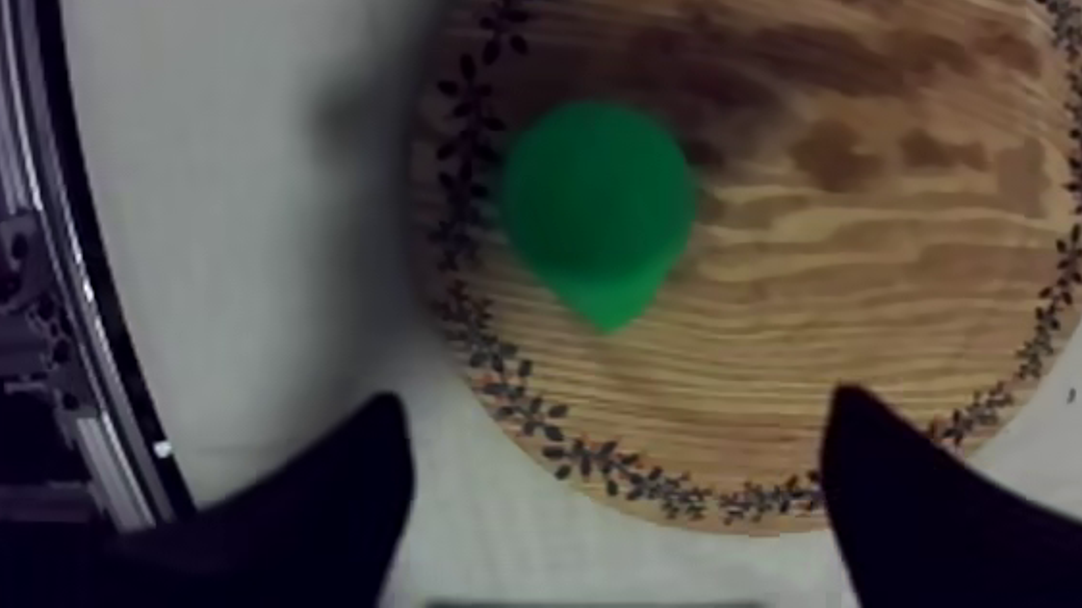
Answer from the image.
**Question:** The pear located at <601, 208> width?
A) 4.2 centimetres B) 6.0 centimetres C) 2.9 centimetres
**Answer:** B

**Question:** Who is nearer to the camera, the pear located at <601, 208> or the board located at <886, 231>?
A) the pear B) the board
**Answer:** A

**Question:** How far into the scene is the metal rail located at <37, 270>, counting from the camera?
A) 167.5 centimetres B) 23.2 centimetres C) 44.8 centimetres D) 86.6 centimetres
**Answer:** B

